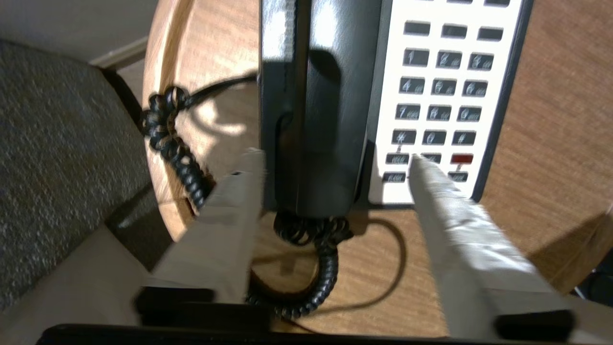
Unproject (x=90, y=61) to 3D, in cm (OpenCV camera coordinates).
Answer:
(-41.7, -22.1, 58.8)

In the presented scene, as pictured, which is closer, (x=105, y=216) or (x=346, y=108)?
(x=346, y=108)

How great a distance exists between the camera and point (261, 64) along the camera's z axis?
168mm

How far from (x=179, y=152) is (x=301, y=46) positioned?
112 mm

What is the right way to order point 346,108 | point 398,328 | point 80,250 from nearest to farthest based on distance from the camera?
point 346,108, point 398,328, point 80,250

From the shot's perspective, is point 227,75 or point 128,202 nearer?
point 227,75

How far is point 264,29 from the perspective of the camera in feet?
0.532

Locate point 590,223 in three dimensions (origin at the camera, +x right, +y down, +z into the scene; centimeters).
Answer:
(26.3, 4.4, 28.9)

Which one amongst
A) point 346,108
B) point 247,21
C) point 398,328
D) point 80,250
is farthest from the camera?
point 80,250

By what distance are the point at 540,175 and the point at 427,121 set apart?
0.157 meters

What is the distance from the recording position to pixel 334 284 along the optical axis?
24.0 centimetres

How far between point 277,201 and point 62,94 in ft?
1.499

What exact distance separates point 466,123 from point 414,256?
123 millimetres

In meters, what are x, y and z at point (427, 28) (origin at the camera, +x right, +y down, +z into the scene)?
(0.065, -0.082, 0.169)

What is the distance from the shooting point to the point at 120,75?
27.07 inches

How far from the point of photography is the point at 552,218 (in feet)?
0.922

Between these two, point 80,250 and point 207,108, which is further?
point 80,250

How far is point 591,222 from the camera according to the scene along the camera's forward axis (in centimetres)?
28.9

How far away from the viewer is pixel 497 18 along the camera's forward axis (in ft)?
0.556

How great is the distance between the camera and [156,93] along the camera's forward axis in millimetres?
193

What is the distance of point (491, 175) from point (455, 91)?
11.4cm

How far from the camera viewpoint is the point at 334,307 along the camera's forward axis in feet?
0.840

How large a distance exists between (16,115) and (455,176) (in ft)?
1.496
